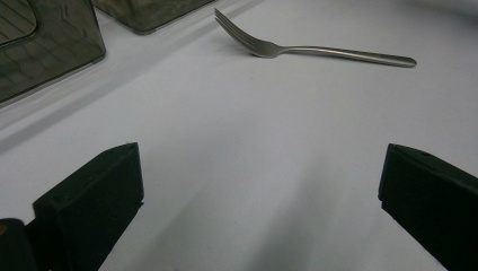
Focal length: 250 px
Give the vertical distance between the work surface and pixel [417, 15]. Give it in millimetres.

0 mm

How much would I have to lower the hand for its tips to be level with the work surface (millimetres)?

31 mm

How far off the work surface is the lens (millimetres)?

125 mm

